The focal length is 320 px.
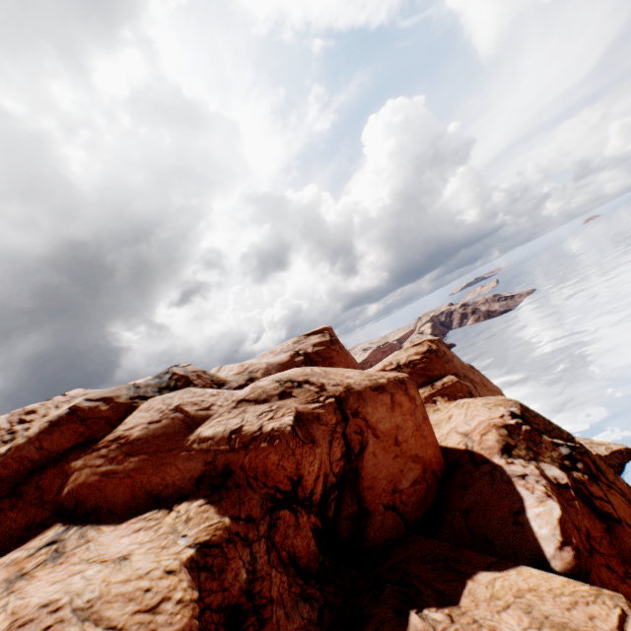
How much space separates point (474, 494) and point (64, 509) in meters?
22.9

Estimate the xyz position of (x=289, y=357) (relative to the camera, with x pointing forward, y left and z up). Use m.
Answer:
(29.02, 2.40, -3.85)

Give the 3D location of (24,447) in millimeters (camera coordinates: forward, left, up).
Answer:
(17891, 16521, -7464)

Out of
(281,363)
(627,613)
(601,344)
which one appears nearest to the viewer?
(627,613)

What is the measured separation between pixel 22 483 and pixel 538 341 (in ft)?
309

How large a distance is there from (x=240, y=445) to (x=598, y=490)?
2108 cm

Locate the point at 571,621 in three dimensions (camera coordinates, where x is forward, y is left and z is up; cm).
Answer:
(1127, -914, -1094)

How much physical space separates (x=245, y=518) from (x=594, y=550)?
17.4m

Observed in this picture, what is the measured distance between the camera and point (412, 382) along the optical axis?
2556 cm

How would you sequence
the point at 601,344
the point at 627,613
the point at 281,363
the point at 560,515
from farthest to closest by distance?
the point at 601,344
the point at 281,363
the point at 560,515
the point at 627,613

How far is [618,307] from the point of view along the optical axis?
2872 inches

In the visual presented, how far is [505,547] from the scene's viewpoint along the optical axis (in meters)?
16.8

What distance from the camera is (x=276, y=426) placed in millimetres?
17594

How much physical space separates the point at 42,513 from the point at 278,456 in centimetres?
1164

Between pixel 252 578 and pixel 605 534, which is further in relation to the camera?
pixel 605 534

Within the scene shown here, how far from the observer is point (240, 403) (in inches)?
817

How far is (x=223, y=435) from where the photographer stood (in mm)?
17750

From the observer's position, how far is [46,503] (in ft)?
51.4

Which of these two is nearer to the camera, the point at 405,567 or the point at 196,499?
the point at 405,567

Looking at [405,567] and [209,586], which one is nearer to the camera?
[209,586]

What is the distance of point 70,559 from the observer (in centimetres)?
1224

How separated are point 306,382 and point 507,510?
1387cm

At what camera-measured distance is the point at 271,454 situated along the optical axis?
53.2 ft
